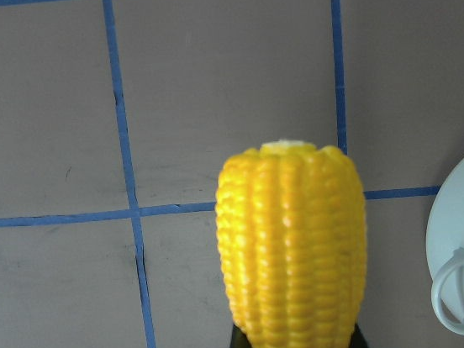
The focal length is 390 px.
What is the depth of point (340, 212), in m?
0.119
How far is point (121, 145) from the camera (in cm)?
43.2
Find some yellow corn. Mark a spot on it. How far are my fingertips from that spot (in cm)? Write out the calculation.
Where the fingertips would meet: pixel (292, 331), depth ≈ 16.0 cm
Yellow corn: pixel (290, 205), depth ≈ 11.4 cm
Forward = object depth - fingertip depth = 11.4 - 16.0 = -4.6 cm
Right of the fingertips ≈ -0.4 cm
Down from the fingertips ≈ -5.4 cm
Total distance = sqrt(forward^2 + right^2 + down^2) = sqrt((-4.6)^2 + (-0.4)^2 + (-5.4)^2) = 7.1 cm
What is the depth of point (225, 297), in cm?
46.0
